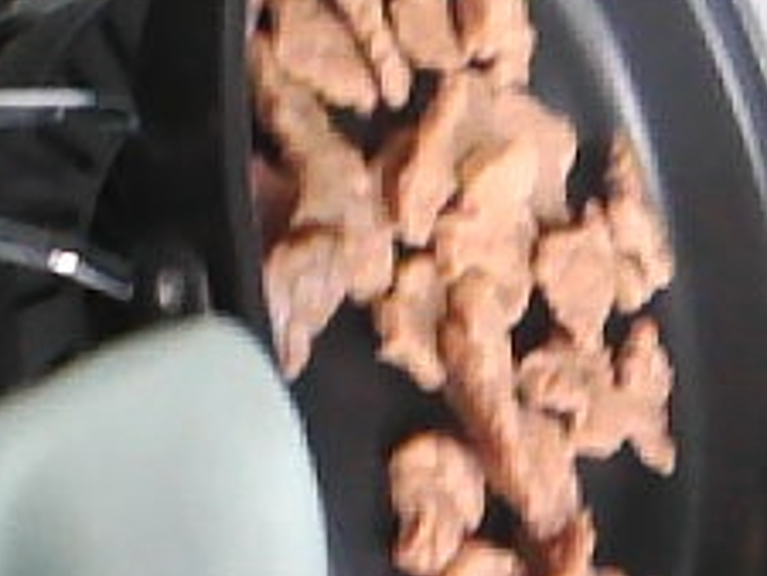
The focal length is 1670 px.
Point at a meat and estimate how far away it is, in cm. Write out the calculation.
Pixel: (434, 478)
Edges: (436, 434), (436, 574)
Span in pixels = 574 - 434 = 140 px
Actual span ≈ 1.8 cm
Distance from the camera = focal length · actual span / span in pixels = 1670 · 1.8 / 140 = 21.5 cm
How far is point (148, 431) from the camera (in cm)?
11.5
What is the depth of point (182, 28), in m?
0.185
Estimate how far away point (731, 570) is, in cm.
27.2
